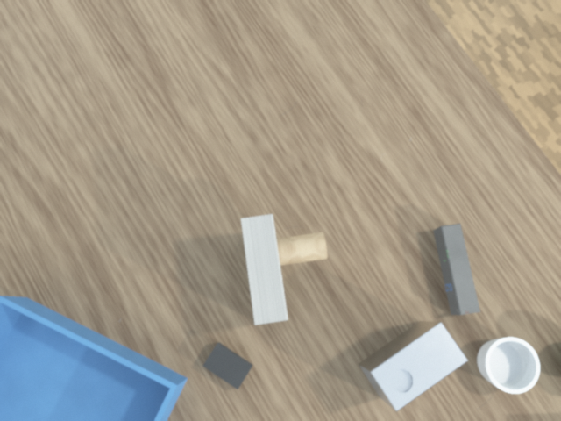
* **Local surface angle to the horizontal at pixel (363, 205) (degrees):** 0
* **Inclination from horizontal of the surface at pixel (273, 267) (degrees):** 0
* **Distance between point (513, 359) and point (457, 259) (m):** 0.090
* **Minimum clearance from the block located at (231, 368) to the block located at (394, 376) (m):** 0.083
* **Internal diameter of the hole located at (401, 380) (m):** 0.015
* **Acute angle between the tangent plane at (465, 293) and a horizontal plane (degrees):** 0
